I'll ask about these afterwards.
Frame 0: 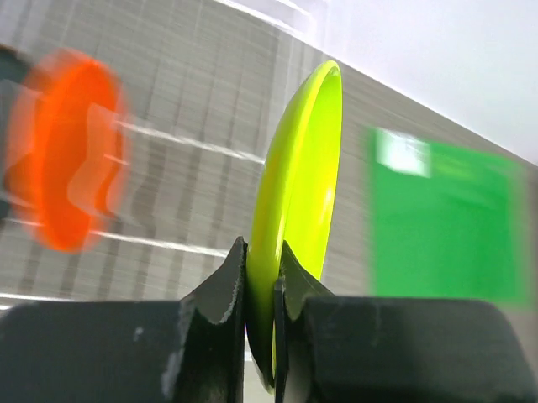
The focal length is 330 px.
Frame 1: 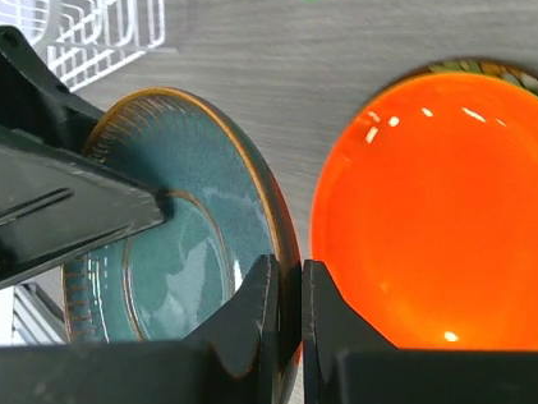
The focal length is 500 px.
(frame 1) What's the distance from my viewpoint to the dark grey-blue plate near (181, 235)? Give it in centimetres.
~18.6 cm

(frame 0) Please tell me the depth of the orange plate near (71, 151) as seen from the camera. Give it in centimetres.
~25.1 cm

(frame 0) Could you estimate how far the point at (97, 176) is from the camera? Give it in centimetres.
~29.4 cm

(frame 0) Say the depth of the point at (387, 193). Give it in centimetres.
~45.6 cm

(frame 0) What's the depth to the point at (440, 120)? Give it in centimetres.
~52.1 cm

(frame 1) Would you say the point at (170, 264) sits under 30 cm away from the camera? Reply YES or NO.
YES

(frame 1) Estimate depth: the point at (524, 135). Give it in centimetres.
~19.2 cm

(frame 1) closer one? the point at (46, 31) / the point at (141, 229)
the point at (141, 229)

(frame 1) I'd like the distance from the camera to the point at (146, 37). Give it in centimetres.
~48.0 cm

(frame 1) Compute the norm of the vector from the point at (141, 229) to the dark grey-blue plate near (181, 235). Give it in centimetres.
~1.5 cm

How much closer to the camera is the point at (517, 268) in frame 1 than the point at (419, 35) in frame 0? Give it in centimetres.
18.9 cm

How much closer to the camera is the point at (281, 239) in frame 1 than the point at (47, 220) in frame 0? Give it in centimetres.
9.6 cm

